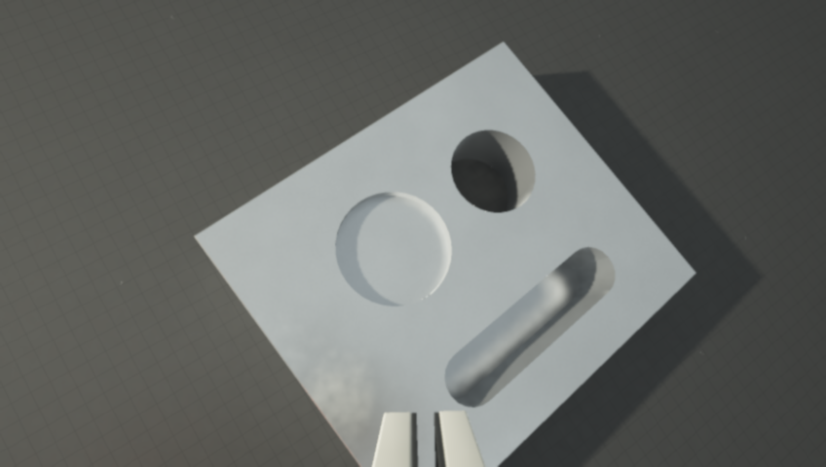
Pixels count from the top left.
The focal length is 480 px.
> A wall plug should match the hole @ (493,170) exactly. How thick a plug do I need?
1.7 inches
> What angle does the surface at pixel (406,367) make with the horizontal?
0 degrees
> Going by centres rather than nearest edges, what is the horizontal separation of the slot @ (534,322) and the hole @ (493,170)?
2.9 inches
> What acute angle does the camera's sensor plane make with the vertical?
73 degrees
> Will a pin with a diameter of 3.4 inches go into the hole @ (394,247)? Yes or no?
no
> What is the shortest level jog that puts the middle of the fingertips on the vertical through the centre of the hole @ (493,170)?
4.7 inches
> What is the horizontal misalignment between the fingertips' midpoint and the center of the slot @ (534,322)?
3.1 inches
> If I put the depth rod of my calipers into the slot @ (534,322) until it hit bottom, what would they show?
1.4 inches
